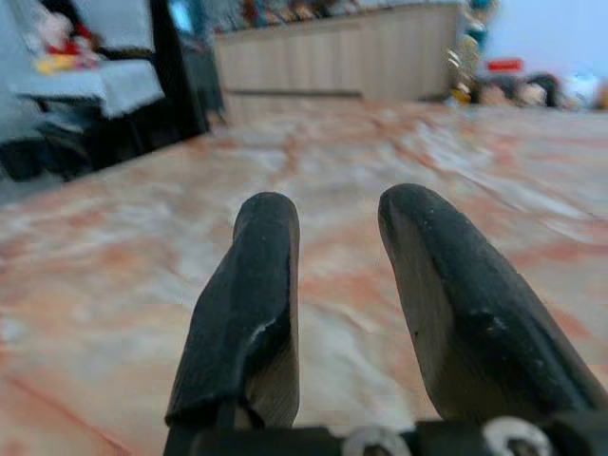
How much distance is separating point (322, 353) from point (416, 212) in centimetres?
16.3

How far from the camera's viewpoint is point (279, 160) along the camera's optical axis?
0.55m

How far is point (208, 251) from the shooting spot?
13.56 inches

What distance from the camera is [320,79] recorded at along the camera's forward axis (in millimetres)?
1004

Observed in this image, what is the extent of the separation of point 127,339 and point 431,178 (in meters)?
0.34

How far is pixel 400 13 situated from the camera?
0.97 m

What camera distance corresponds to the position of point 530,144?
48.9 centimetres

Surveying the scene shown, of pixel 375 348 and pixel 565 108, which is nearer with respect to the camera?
pixel 375 348

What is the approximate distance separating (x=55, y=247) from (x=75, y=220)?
60 millimetres

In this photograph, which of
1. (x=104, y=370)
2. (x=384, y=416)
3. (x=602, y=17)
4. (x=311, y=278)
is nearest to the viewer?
(x=384, y=416)

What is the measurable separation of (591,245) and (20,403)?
0.40 meters

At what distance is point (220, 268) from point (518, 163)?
0.46 m

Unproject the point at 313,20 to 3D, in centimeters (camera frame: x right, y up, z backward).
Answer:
(3.2, 51.4, -97.5)

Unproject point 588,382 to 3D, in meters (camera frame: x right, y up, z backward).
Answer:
(0.046, -0.026, -0.061)

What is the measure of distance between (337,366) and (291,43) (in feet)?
3.19

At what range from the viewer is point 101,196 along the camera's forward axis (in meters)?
0.51

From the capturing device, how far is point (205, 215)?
41.5 centimetres

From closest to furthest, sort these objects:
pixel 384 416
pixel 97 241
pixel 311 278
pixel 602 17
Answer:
pixel 384 416 < pixel 311 278 < pixel 97 241 < pixel 602 17

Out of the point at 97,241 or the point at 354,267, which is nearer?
the point at 354,267

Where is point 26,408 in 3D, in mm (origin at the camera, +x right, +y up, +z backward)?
(-155, -106, -217)

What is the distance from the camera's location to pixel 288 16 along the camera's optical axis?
3.484 ft

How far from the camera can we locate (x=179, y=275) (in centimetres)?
31.5
